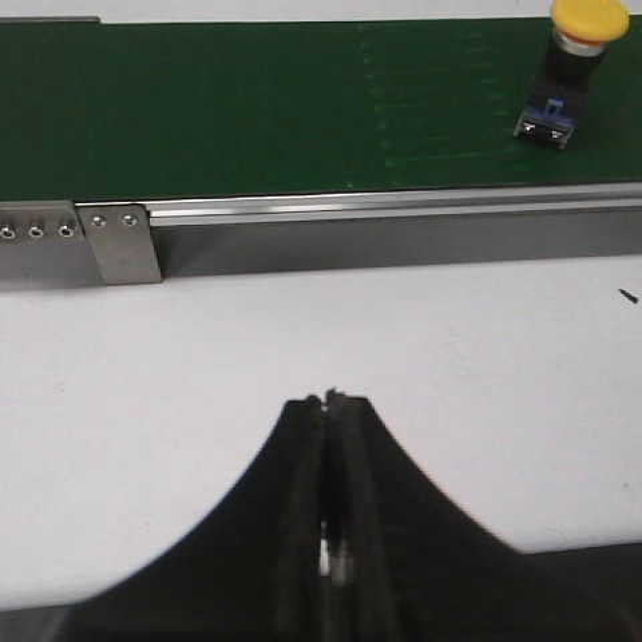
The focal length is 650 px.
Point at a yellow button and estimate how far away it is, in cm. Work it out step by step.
Position in the image: (593, 20)
Endpoints: (554, 21), (627, 21)
Size in the image = 627 − 554 = 73 px
Real size ≈ 3.6 cm
Distance from the camera = focal length × real size / size in the image = 650 × 3.6 / 73 = 32.1 cm
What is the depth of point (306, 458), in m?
0.096
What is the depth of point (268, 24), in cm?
42.4
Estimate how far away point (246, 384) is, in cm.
35.9
